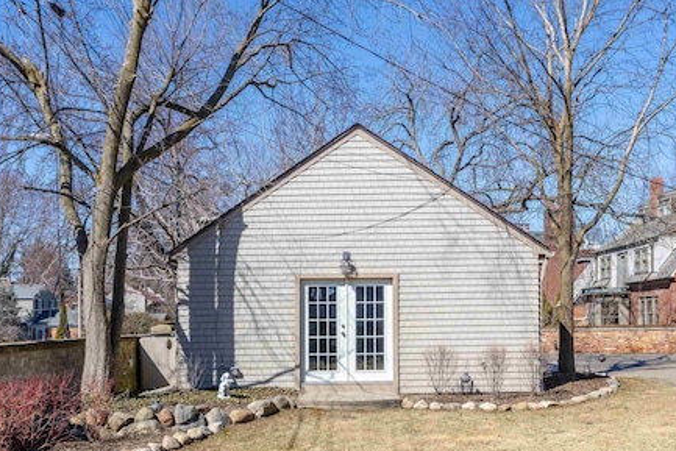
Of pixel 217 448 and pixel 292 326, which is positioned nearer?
pixel 217 448

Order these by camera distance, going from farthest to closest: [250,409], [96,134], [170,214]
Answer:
[170,214], [96,134], [250,409]

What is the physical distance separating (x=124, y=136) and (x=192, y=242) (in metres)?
2.24

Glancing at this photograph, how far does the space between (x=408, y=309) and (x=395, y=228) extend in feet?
4.86

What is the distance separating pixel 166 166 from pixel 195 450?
28.2ft

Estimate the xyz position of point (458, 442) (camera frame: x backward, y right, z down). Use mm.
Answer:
(-8728, 1515, 2736)

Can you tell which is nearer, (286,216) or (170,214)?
(286,216)

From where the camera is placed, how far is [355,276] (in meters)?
12.6

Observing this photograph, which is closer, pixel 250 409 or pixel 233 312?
pixel 250 409

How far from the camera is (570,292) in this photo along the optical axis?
593 inches

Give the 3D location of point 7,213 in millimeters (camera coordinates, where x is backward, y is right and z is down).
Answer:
(-12258, -5815, -216)

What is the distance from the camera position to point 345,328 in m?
12.7

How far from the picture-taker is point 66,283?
3920 centimetres

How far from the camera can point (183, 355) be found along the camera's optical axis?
12580 mm

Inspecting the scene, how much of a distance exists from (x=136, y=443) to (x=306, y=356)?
4520mm

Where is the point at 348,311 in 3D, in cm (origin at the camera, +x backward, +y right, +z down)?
(-1270, 20, 157)

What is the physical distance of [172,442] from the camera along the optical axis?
8522mm

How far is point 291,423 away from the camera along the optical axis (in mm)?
10071

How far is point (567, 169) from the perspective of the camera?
14.9 meters

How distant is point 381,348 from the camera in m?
12.6

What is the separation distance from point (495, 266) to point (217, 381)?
5418 millimetres

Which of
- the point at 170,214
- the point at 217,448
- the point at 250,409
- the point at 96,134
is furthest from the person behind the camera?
the point at 170,214

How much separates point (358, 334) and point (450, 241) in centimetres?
237
